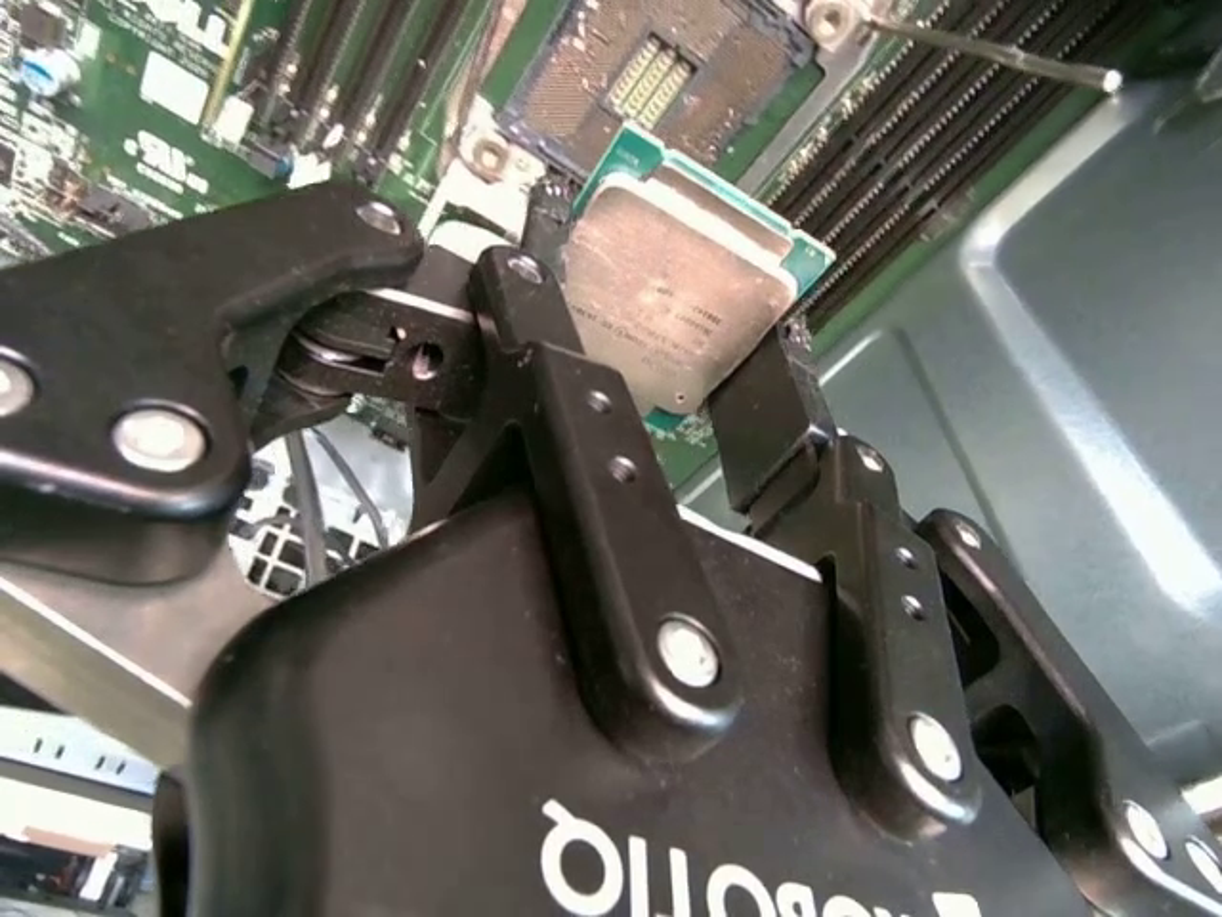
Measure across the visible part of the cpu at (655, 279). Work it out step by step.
Real size ≈ 4.4 cm
Endpoints: (573, 225), (755, 344)
Apparent size = √((755 - 573)² + (344 - 225)²) = 217 px
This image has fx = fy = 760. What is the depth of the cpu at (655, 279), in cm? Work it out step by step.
Distance from the camera = focal length · real size / apparent size = 760 · 4.4 / 217 = 15.4 cm
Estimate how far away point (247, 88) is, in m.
0.172
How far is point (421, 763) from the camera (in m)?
0.058
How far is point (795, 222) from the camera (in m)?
0.202
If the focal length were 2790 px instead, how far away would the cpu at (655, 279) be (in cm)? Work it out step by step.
Distance from the camera = focal length · real size / apparent size = 2790 · 4.4 / 217 = 56.6 cm
